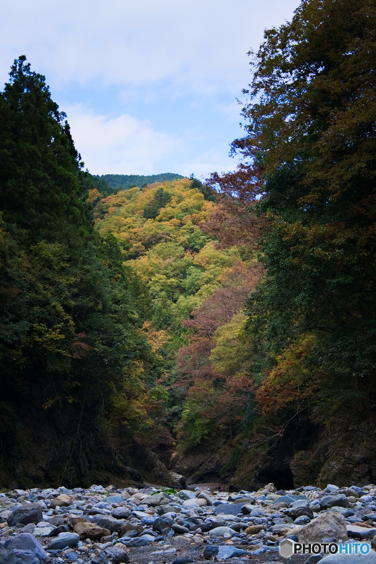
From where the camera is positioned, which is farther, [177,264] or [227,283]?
[177,264]

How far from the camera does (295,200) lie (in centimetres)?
1366

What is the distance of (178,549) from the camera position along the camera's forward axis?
473cm

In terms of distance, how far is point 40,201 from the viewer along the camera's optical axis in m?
18.1

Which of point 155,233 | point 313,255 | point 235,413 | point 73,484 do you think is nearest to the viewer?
point 313,255

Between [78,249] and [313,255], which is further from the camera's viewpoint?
[78,249]

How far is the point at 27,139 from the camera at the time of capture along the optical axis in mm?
18328

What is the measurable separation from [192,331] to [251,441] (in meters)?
14.3

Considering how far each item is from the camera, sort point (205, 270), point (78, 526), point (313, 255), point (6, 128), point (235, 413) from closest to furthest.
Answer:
1. point (78, 526)
2. point (313, 255)
3. point (6, 128)
4. point (235, 413)
5. point (205, 270)

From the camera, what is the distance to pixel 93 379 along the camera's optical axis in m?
17.0

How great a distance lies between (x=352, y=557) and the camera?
3441 millimetres

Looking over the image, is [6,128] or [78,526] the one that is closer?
[78,526]

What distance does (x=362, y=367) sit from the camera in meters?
11.2

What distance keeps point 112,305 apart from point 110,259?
941 cm

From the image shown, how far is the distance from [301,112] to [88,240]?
13.0m

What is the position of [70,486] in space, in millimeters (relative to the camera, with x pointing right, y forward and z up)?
(-3840, 15008, -6698)

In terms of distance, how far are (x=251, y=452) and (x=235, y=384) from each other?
4.24m

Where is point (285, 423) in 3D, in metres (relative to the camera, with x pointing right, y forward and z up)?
(4.13, 19.44, -5.99)

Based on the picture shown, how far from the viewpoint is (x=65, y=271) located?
16.5 meters

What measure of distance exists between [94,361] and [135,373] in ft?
8.57

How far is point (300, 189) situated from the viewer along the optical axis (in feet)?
44.3

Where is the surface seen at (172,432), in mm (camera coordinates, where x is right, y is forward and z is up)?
(-1208, 35906, -11798)

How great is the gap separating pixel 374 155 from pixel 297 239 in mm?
2667
